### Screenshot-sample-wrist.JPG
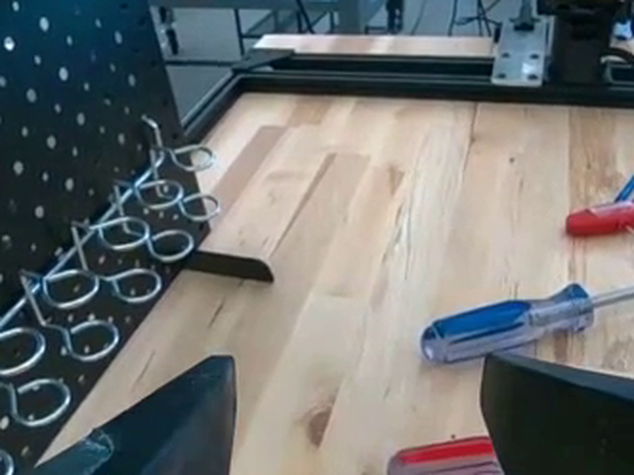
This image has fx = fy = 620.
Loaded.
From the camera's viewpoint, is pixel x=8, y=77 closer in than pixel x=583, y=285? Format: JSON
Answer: {"value": true}
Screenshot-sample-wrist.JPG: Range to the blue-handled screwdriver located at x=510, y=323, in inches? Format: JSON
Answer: {"value_in": 14.9}
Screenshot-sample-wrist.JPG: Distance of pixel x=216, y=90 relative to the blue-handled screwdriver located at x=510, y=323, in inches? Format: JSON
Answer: {"value_in": 18.2}
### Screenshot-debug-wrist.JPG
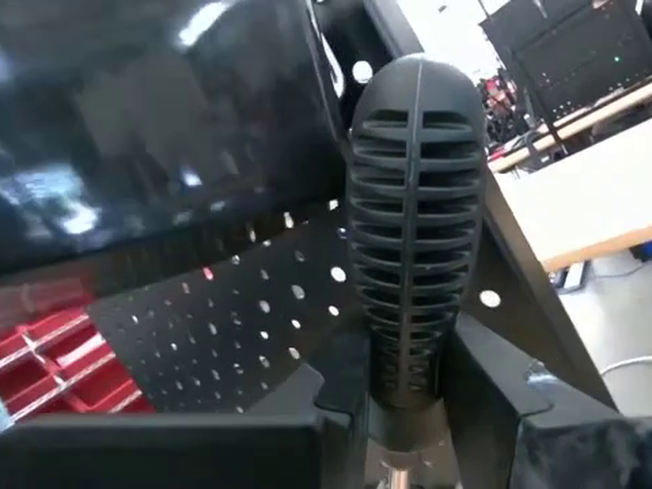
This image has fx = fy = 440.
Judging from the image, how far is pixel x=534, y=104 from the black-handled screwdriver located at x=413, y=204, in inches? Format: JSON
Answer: {"value_in": 81.7}
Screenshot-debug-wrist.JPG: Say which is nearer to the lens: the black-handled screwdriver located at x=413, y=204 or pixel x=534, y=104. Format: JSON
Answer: {"value": "black-handled screwdriver located at x=413, y=204"}
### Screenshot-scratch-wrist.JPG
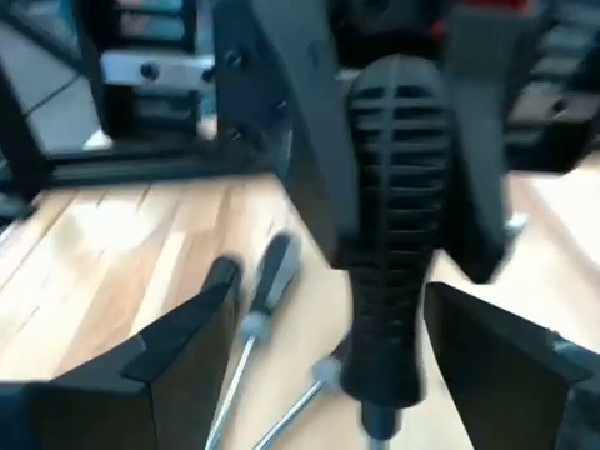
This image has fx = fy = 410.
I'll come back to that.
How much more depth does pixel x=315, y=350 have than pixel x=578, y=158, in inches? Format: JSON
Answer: {"value_in": 4.7}
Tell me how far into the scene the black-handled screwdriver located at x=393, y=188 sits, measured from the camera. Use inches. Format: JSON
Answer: {"value_in": 3.2}
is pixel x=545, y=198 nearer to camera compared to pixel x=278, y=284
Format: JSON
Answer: {"value": false}
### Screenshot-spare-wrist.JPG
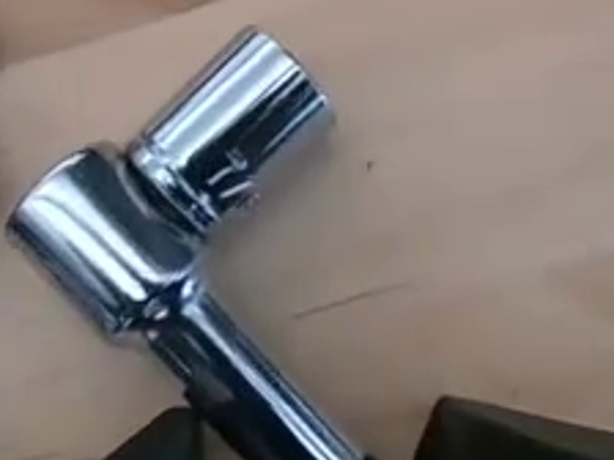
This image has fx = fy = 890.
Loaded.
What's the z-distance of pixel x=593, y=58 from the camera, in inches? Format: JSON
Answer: {"value_in": 4.3}
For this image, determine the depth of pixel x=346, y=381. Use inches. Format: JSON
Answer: {"value_in": 4.2}
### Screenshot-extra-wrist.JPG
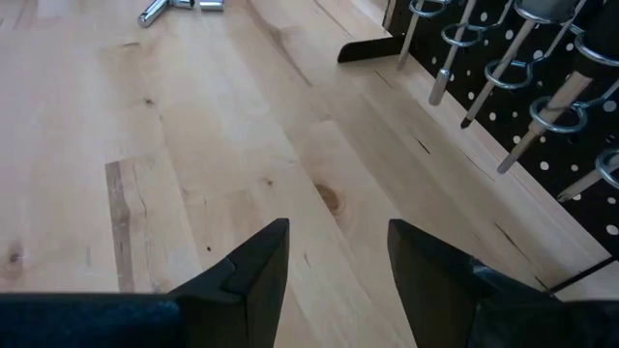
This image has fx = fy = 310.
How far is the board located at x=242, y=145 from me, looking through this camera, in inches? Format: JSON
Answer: {"value_in": 9.5}
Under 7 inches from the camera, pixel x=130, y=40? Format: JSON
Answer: {"value": false}
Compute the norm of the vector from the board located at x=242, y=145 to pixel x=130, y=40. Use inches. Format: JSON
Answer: {"value_in": 7.5}
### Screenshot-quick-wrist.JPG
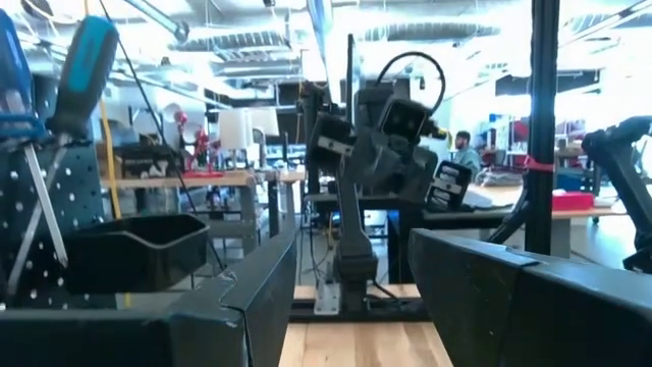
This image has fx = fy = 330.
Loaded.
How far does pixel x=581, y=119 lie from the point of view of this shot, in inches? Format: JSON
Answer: {"value_in": 176.9}
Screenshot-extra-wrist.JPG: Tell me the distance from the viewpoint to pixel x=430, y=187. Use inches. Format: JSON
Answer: {"value_in": 9.1}
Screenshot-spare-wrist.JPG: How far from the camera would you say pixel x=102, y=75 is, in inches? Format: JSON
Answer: {"value_in": 4.3}
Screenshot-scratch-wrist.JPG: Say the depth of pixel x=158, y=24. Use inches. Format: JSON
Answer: {"value_in": 5.2}
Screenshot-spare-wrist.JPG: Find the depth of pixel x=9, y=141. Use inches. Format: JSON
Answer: {"value_in": 4.3}
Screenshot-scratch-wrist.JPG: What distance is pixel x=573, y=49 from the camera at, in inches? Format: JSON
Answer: {"value_in": 5.1}
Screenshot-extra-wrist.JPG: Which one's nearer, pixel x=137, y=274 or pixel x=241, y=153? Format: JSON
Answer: {"value": "pixel x=137, y=274"}
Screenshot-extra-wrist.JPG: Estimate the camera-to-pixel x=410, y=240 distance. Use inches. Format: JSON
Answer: {"value_in": 3.5}
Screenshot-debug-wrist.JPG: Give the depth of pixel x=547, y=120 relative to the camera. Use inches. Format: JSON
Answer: {"value_in": 72.4}
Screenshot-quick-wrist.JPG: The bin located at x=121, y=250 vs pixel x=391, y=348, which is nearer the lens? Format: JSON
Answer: {"value": "bin located at x=121, y=250"}
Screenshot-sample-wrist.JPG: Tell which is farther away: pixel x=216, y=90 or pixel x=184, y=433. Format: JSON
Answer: {"value": "pixel x=216, y=90"}
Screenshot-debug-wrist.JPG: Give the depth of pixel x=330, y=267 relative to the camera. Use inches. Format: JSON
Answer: {"value_in": 6.2}
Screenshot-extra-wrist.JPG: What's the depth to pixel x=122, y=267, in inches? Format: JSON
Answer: {"value_in": 7.0}
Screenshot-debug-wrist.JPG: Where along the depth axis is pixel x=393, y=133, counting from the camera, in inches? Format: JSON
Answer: {"value_in": 2.9}
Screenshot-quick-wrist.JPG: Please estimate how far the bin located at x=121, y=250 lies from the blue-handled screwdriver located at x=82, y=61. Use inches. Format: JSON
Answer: {"value_in": 7.0}
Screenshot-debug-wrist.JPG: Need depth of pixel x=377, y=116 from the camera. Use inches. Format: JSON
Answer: {"value_in": 3.0}
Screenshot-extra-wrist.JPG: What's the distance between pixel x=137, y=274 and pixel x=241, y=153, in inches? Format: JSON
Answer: {"value_in": 4.1}
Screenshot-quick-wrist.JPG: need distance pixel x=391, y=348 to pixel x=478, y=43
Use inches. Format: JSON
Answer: {"value_in": 194.3}
